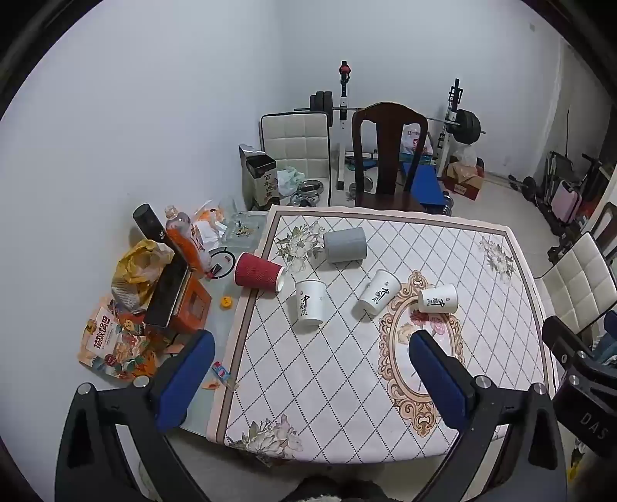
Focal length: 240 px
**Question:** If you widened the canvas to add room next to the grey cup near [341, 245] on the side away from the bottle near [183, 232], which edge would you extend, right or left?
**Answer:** right

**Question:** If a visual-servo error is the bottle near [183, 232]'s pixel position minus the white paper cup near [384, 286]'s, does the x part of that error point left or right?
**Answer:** left

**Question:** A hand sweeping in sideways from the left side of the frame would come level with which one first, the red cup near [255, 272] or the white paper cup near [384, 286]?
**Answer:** the red cup

